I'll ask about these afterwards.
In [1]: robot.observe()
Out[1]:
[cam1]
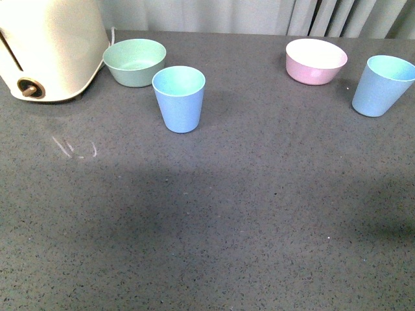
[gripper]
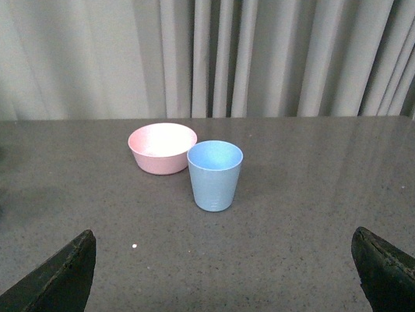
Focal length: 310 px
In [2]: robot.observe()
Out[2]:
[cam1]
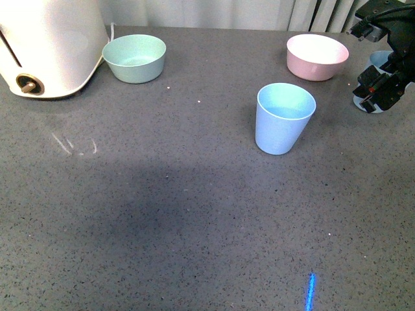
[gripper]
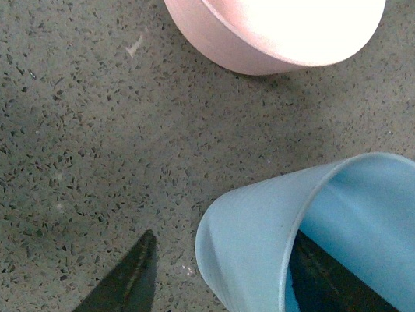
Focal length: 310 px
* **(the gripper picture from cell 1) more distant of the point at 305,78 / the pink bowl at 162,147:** point at 305,78
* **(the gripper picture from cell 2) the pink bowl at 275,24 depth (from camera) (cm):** 18.3
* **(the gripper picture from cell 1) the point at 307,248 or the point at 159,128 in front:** point at 307,248
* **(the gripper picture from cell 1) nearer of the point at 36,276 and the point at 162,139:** point at 36,276
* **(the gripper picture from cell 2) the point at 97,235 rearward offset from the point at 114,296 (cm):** 6.4
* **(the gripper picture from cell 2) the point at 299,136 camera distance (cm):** 18.6
